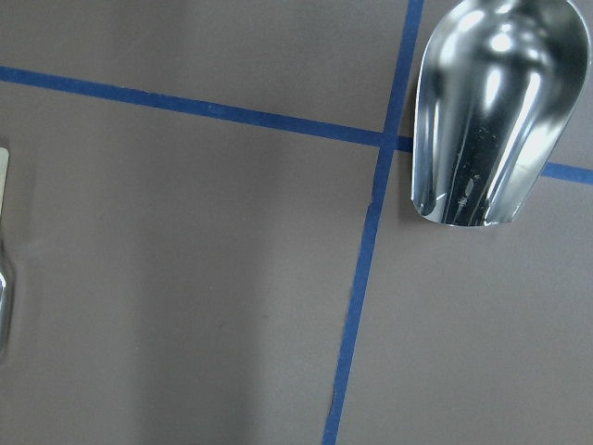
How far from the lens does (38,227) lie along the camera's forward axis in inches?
12.22

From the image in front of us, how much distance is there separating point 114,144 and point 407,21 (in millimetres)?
220

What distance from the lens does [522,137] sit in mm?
281

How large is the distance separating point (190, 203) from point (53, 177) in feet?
0.33

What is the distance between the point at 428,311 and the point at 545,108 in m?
0.16

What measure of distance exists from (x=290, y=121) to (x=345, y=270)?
11.2 centimetres

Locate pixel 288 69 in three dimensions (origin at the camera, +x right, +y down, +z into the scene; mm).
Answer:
(-6, -105, 296)

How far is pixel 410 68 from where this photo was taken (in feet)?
0.97

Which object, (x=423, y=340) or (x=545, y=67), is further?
(x=423, y=340)

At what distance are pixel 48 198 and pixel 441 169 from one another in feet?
0.91

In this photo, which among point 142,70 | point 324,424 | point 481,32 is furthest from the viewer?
point 324,424

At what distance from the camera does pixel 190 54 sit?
0.975 feet

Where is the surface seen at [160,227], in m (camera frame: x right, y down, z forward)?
(-0.099, 0.005, 0.309)

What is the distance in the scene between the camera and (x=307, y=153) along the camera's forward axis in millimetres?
301

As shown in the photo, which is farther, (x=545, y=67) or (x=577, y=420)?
(x=577, y=420)

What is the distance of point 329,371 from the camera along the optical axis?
31.5 centimetres

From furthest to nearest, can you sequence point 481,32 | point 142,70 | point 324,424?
1. point 324,424
2. point 142,70
3. point 481,32

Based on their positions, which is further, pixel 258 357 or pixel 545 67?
pixel 258 357

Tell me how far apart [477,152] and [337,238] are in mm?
110

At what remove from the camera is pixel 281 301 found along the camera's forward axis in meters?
0.31

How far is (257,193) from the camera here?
12.00 inches

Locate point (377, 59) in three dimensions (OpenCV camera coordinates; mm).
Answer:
(55, -111, 294)

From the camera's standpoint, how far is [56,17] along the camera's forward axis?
29.7 cm
